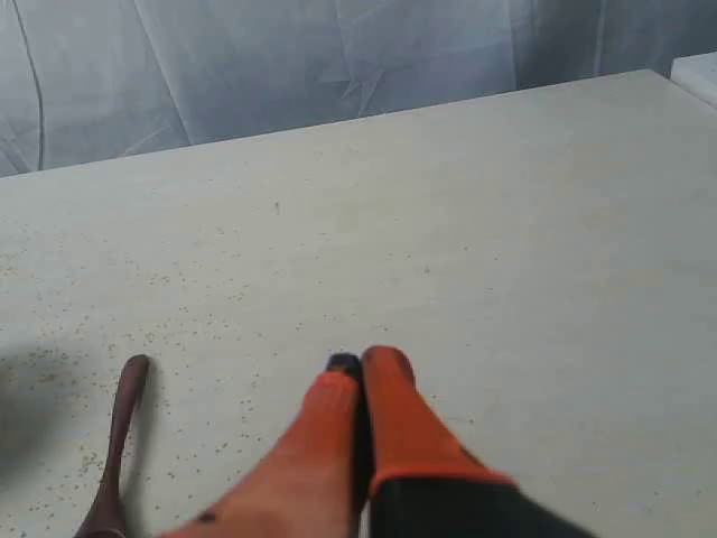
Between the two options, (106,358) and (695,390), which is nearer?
(695,390)

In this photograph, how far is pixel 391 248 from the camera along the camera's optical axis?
17.67 inches

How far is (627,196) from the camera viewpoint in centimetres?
45.9

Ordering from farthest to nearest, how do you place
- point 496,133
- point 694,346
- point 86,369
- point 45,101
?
point 45,101
point 496,133
point 86,369
point 694,346

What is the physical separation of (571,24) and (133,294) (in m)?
0.62

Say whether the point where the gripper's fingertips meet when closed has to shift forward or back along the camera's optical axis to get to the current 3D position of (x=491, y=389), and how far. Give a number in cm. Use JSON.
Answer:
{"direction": "forward", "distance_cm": 20.4}

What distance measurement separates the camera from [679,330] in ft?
1.11

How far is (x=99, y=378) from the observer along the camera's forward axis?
37.8 centimetres

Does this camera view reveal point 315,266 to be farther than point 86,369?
Yes

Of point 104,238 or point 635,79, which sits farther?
point 635,79

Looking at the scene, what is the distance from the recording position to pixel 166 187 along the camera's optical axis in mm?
599

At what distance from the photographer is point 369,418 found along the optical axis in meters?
0.10

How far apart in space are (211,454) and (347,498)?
10.81 inches

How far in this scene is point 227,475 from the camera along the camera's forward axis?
0.30 metres

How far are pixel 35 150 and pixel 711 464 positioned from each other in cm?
87.5

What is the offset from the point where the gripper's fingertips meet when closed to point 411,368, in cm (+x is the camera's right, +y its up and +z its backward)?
(3.2, -4.2, -22.3)

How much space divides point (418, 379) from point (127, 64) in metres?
0.62

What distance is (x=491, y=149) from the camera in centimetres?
56.1

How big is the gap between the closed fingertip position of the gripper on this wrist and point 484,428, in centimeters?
20.7

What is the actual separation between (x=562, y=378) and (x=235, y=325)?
0.22 m

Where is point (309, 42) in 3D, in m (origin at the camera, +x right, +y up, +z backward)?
(-0.062, 0.266, -0.726)

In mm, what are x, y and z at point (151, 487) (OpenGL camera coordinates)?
(-112, -132, -305)

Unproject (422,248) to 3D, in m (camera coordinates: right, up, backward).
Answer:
(0.053, -0.002, -0.443)

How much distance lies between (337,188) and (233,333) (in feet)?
0.66

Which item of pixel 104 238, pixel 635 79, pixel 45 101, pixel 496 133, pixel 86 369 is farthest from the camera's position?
pixel 45 101

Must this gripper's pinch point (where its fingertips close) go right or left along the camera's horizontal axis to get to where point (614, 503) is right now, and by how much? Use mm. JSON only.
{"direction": "right", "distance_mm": 120}

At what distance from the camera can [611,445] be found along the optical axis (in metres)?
0.29
